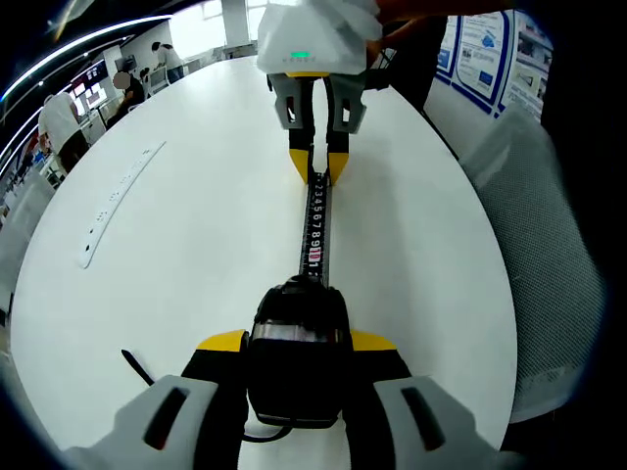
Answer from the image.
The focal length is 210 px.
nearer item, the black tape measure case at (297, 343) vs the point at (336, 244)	black tape measure case at (297, 343)
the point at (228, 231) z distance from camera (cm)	20.3
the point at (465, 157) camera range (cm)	27.4
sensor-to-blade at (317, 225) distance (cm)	19.7
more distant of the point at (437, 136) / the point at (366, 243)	point at (437, 136)
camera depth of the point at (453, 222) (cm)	21.2
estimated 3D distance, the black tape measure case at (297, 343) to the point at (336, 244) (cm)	13.1
